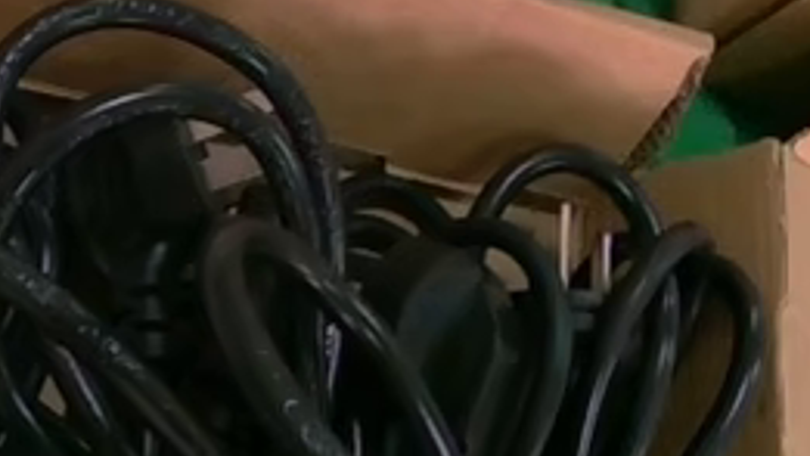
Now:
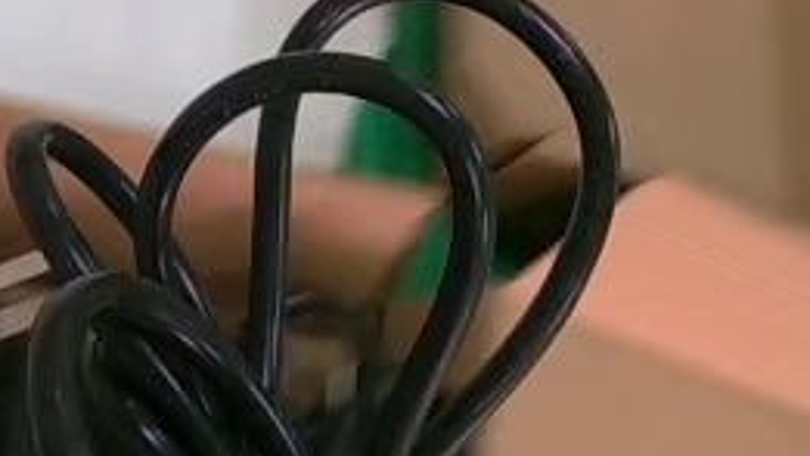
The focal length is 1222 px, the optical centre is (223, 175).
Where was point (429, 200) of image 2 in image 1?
[702, 40]
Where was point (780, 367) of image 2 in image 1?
out of view
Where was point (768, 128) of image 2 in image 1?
out of view
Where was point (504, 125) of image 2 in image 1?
out of view
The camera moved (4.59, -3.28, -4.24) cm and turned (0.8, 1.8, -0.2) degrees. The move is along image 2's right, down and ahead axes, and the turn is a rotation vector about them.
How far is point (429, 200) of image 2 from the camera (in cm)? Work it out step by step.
Same point in image 1: (702, 40)
Lens distortion: small
Without the rotation = (702, 40) rotated by (-0.8, -1.8, 0.2) degrees = (658, 60)
Shift in x = 658 - 429 = 229 px
Pixels from centre = 658 - 223 = 435 px
Depth = (focal length * move right - pixels from centre * move ahead) / shift = (1222 * 4.59 - 435 * (-4.24)) / 229 = (5608.98 - (-1844.4)) / 229 = 7453.38 / 229 = 32.5 cm
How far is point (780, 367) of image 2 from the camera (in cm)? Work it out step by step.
Same point in image 1: out of view, so can't triangulate
Estimated depth: about 38.0 cm
